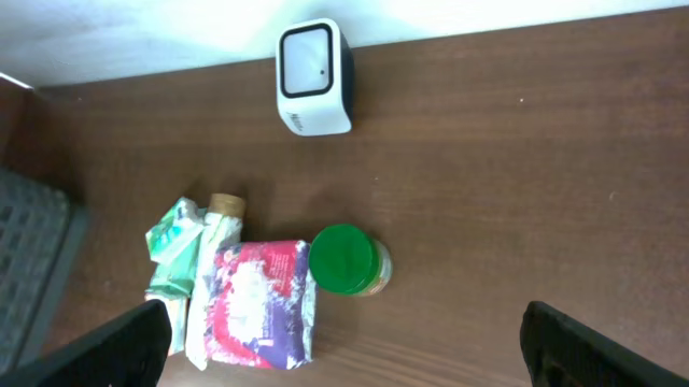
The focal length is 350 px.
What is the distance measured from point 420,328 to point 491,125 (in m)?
0.242

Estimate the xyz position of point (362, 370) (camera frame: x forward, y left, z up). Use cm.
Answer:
(37.6, -2.3, -19.3)

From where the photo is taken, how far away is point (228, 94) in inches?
22.90

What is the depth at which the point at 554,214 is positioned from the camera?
0.353 meters

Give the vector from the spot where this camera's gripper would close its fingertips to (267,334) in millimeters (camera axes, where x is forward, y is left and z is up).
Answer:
(271, 77, -115)

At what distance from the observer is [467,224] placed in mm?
381

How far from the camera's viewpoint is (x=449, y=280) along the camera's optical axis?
37.1 cm

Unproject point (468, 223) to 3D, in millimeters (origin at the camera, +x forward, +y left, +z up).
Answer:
(381, -139, -34)

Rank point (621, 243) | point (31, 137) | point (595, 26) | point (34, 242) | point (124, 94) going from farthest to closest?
point (31, 137)
point (124, 94)
point (34, 242)
point (595, 26)
point (621, 243)

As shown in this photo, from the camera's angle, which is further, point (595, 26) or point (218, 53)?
point (218, 53)

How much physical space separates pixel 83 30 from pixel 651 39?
0.796 meters

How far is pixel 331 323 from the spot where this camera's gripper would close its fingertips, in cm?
33.1

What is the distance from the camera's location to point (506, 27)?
0.432 metres

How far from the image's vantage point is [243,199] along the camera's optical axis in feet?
1.649

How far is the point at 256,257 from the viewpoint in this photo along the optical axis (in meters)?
0.396

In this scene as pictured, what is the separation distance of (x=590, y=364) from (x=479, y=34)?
1.514ft

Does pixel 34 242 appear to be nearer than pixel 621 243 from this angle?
No

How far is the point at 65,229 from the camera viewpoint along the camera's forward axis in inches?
22.67

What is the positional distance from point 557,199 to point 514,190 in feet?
0.135

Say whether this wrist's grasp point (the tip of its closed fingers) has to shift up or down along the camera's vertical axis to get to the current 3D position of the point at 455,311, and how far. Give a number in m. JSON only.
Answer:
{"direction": "down", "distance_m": 0.088}

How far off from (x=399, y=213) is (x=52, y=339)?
59.8cm

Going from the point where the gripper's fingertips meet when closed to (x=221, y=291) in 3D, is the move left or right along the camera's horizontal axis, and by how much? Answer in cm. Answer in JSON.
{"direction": "left", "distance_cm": 14.0}

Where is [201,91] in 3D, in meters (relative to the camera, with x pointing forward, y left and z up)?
(0.608, 0.244, 0.176)

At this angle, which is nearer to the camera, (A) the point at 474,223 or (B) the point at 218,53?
(A) the point at 474,223

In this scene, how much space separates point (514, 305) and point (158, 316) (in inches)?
13.46

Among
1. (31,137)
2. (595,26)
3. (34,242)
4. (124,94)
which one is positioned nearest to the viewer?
(595,26)

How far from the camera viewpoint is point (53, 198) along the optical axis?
0.559m
